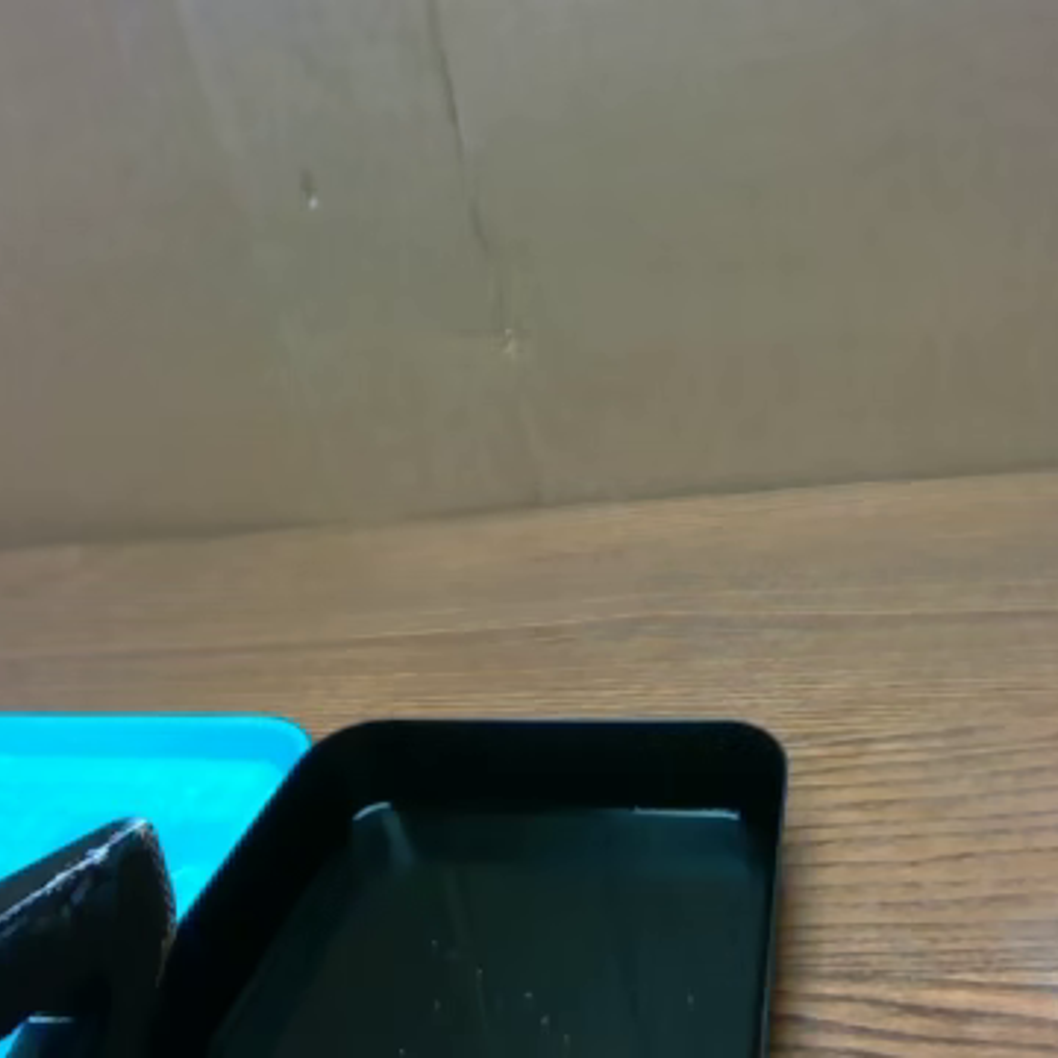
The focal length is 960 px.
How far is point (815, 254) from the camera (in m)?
0.557
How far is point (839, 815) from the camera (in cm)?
35.5
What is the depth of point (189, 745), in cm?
45.0
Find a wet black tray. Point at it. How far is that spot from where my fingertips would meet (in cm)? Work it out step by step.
Where the fingertips would meet: pixel (618, 875), depth ≈ 9.5 cm
Wet black tray: pixel (489, 894), depth ≈ 34.2 cm
Forward = object depth - fingertip depth = 34.2 - 9.5 = 24.7 cm
Right of the fingertips ≈ -4.7 cm
Down from the fingertips ≈ 9.8 cm
Total distance = sqrt(forward^2 + right^2 + down^2) = sqrt(24.7^2 + (-4.7)^2 + 9.8^2) = 27.0 cm
